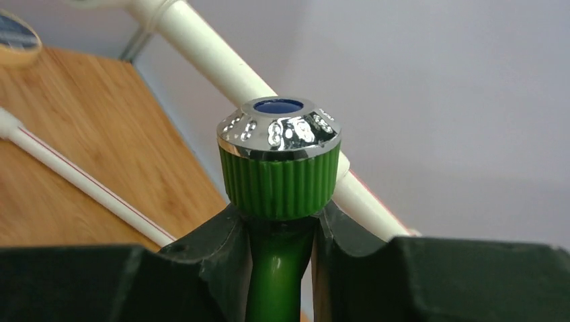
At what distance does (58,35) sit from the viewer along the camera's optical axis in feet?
2.119

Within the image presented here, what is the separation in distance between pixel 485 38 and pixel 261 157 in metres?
0.601

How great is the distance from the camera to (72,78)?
0.611 m

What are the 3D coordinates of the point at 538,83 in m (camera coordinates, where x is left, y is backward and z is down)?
(-0.441, -0.490, -0.131)

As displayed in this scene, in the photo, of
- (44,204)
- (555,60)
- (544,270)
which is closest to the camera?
(544,270)

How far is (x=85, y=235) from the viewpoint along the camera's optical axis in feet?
1.420

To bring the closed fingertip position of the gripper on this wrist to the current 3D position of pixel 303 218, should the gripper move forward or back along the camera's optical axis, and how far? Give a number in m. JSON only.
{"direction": "back", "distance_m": 0.044}

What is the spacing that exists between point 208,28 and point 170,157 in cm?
55.4

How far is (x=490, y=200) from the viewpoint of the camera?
1.770 feet

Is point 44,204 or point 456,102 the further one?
point 456,102

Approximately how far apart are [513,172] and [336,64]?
0.393m

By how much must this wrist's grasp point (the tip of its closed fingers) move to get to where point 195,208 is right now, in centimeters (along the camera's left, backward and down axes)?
(18.4, -48.6, 9.2)

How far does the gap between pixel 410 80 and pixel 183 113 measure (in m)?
0.573

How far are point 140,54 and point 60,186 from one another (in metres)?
0.507

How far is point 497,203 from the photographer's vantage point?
536mm

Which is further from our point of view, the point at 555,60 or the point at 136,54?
the point at 136,54

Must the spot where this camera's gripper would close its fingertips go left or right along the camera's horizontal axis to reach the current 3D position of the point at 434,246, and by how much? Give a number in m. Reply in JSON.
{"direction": "right", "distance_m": 0.025}

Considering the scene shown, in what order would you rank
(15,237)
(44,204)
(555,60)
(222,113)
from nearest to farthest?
1. (15,237)
2. (44,204)
3. (555,60)
4. (222,113)

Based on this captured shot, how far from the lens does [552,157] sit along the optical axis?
1.626 feet

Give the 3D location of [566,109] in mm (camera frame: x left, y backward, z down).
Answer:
(-478, -480, -84)

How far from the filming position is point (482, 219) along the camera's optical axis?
548 millimetres

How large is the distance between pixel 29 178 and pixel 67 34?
1.338 feet

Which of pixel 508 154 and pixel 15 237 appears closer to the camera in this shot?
pixel 15 237

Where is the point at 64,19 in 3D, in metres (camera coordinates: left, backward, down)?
(0.478, -0.626, -0.307)

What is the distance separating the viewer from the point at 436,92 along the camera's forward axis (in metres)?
0.552

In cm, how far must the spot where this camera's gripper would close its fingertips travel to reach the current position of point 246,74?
8.2

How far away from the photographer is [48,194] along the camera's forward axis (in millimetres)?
429
